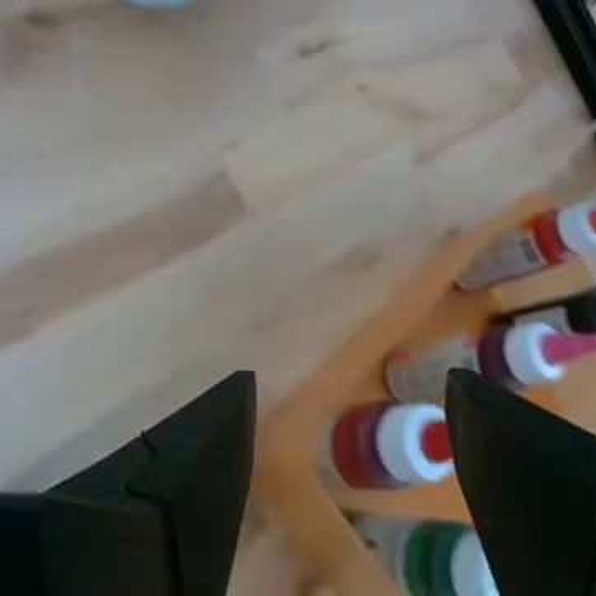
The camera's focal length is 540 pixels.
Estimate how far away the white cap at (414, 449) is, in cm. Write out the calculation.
Real size ≈ 2.7 cm
Edges: (414, 404), (414, 482)
Size in pixels = 482 - 404 = 78 px
Depth = focal length * real size / size in pixels = 540 * 2.7 / 78 = 18.7 cm
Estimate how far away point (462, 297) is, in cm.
38.0
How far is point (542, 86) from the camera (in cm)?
53.6
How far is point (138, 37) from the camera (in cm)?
27.8
